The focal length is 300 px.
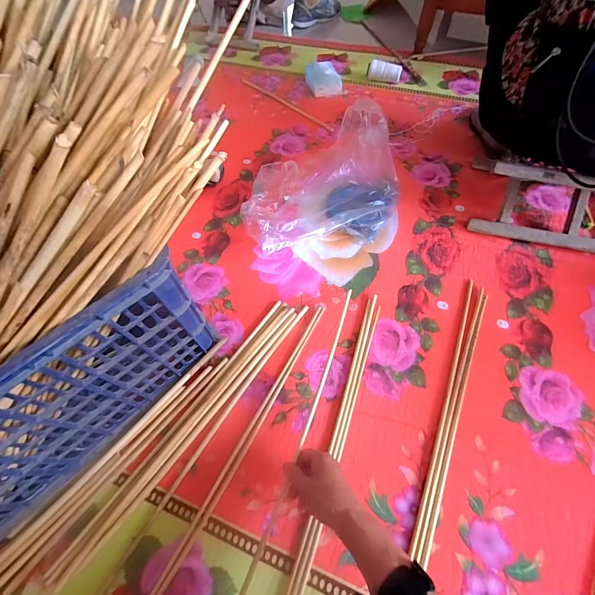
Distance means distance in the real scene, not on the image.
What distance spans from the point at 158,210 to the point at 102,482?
452 millimetres

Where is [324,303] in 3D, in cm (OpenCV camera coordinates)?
(5.7, 1.2, 63.9)

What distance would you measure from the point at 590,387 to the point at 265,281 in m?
0.63

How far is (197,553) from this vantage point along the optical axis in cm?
44.1

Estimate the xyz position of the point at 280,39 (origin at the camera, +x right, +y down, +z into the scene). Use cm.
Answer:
(-7.0, -107.1, 125.7)

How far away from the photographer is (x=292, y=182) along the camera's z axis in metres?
0.79

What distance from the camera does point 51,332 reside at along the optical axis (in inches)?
12.28

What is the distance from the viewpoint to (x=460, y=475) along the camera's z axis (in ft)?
1.56

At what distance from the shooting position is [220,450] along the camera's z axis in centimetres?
50.4

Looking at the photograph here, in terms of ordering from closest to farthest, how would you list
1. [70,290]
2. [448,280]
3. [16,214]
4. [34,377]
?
[16,214], [70,290], [34,377], [448,280]

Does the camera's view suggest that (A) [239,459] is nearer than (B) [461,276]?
Yes

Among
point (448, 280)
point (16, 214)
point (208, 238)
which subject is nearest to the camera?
point (16, 214)

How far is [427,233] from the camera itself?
71.5 centimetres

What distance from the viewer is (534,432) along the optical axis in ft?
1.65

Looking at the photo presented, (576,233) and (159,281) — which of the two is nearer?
(159,281)

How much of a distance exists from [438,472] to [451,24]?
1976mm

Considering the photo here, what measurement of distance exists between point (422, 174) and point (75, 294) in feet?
2.71

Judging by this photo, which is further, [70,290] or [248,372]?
[248,372]

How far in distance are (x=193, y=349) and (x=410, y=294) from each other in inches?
17.50

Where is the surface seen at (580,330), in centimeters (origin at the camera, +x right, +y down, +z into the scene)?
(55.2, 6.5, 59.1)

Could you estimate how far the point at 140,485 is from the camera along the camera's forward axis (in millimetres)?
480

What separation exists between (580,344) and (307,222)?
607 millimetres

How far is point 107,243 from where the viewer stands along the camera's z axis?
303mm
